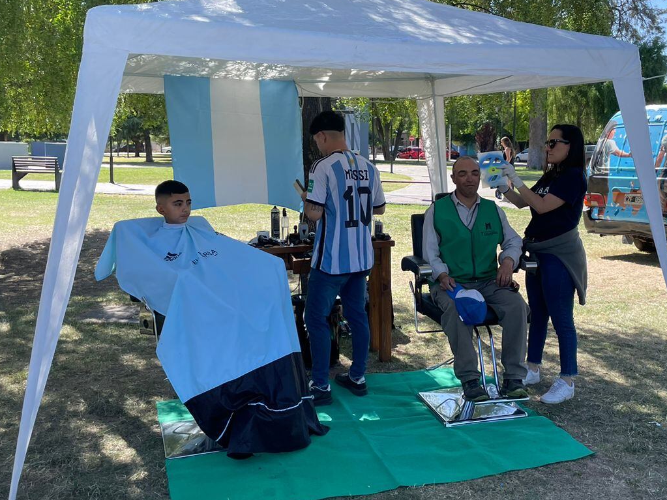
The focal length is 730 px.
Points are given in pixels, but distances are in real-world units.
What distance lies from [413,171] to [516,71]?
101 feet

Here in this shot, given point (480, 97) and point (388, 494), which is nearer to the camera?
point (388, 494)

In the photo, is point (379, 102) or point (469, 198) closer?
point (469, 198)

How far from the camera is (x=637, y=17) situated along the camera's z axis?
453 inches

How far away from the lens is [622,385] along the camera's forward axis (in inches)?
186

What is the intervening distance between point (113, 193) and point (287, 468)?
53.6 feet

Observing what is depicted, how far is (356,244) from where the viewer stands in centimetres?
435

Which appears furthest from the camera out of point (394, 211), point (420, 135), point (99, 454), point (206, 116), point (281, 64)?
point (394, 211)

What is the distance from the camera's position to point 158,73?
5443 mm

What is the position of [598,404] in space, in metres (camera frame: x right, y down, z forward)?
(1.63, 0.95, 4.40)

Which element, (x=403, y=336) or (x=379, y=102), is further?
(x=379, y=102)

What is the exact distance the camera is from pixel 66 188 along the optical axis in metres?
2.87

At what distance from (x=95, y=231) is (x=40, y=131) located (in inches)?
160

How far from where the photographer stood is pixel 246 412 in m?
3.69

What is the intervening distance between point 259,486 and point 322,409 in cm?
101

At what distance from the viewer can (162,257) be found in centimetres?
390

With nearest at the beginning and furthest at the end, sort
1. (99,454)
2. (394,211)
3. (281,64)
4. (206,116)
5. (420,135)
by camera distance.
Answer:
(281,64)
(99,454)
(206,116)
(420,135)
(394,211)

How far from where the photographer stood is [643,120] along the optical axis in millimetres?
3637

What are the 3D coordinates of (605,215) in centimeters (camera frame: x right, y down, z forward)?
(357, -45, 935)

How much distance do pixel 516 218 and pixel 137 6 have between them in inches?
483

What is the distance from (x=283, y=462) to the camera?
3.73 meters

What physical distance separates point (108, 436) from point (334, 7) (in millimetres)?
2601

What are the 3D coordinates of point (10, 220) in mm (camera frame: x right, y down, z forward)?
(-5595, -522, 13400)
